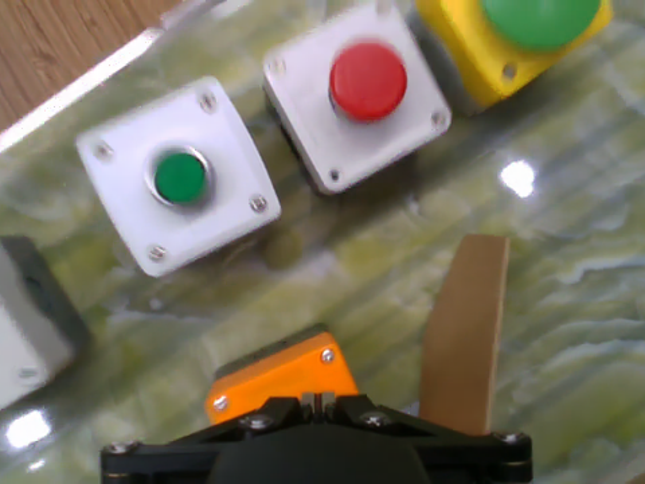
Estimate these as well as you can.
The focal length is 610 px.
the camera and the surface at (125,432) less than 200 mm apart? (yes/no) No.
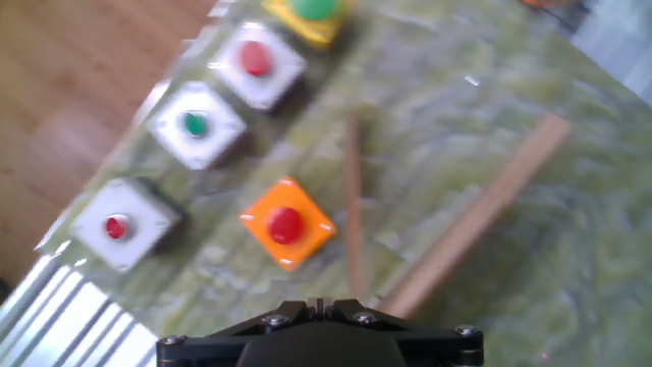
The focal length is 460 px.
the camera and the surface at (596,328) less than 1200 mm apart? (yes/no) Yes.
